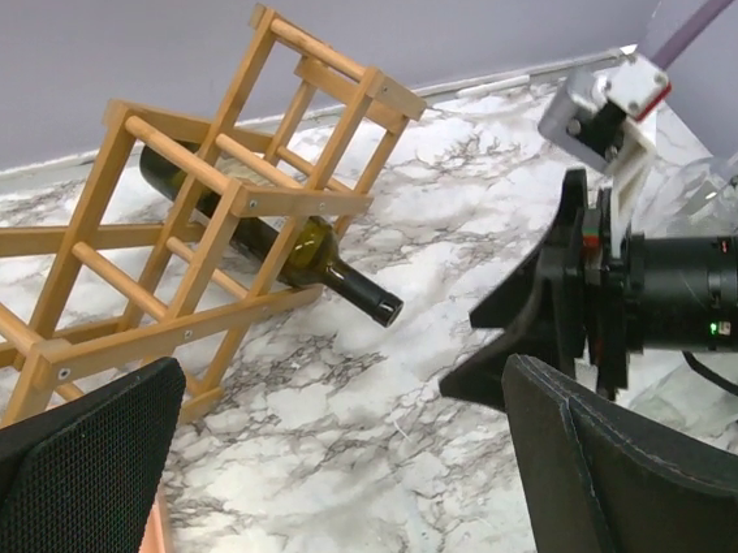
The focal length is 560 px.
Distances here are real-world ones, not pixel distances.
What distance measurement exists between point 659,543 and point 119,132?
408 mm

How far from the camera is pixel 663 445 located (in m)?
0.084

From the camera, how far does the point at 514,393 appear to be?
139mm

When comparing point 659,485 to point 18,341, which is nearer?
point 659,485

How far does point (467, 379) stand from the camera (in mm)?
315

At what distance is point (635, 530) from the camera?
0.255ft

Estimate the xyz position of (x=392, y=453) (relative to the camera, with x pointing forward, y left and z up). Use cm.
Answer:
(52.0, -2.2, -16.5)

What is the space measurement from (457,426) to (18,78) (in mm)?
560

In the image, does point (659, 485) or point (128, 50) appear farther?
point (128, 50)

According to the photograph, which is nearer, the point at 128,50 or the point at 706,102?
the point at 128,50

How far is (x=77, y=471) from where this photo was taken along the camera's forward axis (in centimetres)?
9.3

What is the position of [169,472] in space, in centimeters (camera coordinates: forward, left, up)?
(49.0, 17.6, -17.4)

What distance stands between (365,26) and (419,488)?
52.6 centimetres

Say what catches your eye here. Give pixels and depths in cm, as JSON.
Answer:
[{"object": "dark green wine bottle", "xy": [298, 247], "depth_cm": 51.4}, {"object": "rack", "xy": [164, 251], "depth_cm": 51.5}]

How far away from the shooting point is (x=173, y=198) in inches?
21.85

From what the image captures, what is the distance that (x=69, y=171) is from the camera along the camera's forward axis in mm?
657

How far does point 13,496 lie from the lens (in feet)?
0.251

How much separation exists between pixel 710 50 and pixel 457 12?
1.251 ft
